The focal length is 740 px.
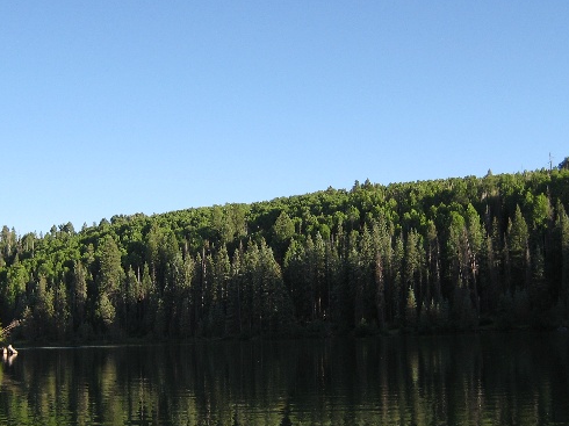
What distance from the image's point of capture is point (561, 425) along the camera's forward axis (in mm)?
19702

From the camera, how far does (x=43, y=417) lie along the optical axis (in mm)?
21997

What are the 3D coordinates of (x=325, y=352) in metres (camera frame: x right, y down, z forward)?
(3.96, 13.46, 71.73)

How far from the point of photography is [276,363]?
5326 centimetres

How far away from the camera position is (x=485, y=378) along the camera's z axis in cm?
3422

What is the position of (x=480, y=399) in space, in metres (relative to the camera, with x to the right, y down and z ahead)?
(6.67, 6.42, 25.82)

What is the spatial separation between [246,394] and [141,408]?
19.2 feet

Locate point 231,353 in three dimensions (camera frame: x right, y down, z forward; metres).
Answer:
(-5.62, 15.00, 78.50)

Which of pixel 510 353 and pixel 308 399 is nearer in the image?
pixel 308 399

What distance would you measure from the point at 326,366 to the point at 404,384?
16.1 metres

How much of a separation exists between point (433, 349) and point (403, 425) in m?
48.8

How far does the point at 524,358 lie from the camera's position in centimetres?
4945

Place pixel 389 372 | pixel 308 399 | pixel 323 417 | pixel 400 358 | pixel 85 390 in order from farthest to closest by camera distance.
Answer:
pixel 400 358 → pixel 389 372 → pixel 85 390 → pixel 308 399 → pixel 323 417

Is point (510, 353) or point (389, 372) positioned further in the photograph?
point (510, 353)

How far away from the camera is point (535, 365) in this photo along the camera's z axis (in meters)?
42.8

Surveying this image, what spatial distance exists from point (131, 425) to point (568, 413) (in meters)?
12.5

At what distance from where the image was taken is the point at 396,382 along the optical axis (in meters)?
33.6

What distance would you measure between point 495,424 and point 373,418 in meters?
3.31

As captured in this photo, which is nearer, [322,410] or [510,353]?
[322,410]

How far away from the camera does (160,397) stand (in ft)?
94.4

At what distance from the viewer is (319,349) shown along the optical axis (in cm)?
7874

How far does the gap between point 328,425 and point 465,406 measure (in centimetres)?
598

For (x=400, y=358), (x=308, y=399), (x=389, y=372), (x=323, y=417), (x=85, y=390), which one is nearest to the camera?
(x=323, y=417)
